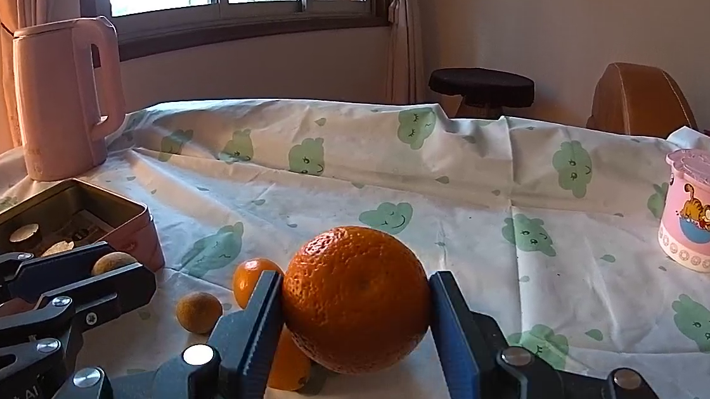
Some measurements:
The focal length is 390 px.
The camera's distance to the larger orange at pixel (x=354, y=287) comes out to 10.3 centimetres.
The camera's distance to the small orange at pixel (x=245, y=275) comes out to 22.5 centimetres.
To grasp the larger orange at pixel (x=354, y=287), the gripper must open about 4.2 centimetres.
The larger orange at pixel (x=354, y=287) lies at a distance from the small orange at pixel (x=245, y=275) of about 14.2 centimetres.
